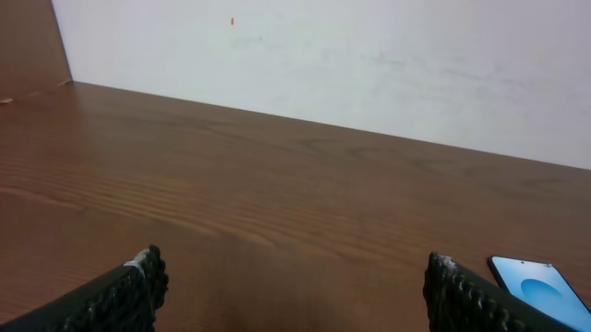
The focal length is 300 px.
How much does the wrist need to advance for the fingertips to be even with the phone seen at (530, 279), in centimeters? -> 16.1 centimeters.
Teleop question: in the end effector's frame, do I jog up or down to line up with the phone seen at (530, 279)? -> Down.
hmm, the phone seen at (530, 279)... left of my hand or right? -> Right.
